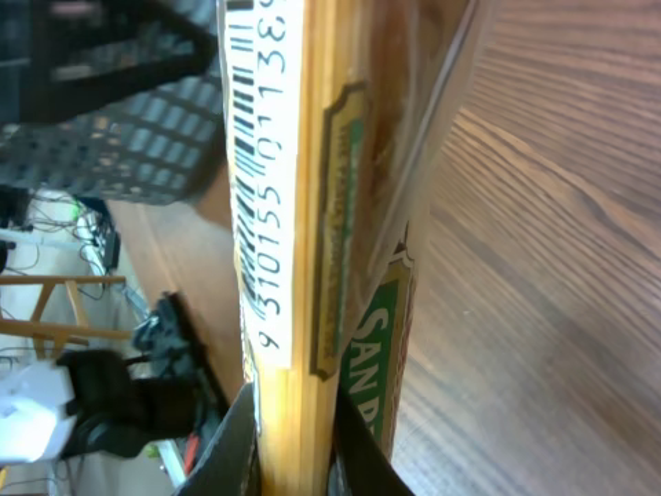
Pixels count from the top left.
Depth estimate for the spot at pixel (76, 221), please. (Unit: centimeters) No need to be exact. About 295 centimeters.
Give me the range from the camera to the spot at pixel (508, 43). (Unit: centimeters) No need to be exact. About 36 centimeters.
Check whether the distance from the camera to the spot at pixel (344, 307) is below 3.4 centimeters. No.
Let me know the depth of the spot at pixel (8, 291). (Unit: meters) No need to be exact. About 2.29 meters.
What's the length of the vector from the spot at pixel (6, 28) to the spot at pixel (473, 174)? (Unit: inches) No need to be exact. About 12 inches.
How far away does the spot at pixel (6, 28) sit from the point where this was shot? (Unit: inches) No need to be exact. About 6 inches.
